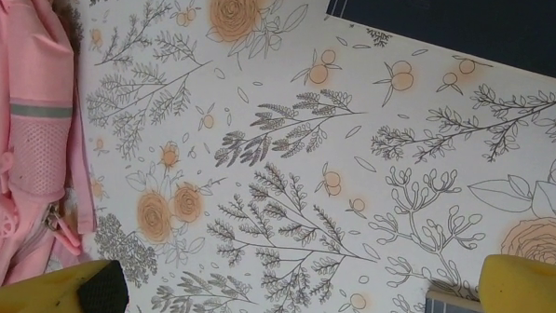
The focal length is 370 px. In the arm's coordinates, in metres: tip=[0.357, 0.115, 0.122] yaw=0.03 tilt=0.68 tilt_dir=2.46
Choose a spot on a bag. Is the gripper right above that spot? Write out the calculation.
Bag: pixel (38, 117)
Going straight down, the gripper lands at: (410, 201)
Error right in the picture: about -0.297 m
Error up in the picture: about 0.053 m
Picture right, in the arm's axes = (cos(yaw), sin(yaw)) = (cos(0.03), sin(0.03)) = (1.000, 0.030)
Picture up, in the arm's axes = (-sin(yaw), cos(yaw)) = (-0.030, 1.000)
Move = error right * picture right + error up * picture up = -0.297 * (1.000, 0.030) + 0.053 * (-0.030, 1.000) = (-0.299, 0.044) m
Target = tip + move = (0.357, 0.115) + (-0.299, 0.044) = (0.058, 0.159) m
Length of the move = sqrt((-0.299)^2 + 0.044^2) = 0.302 m
Lined up (within 0.02 m)? 0.302 >= 0.02, so no
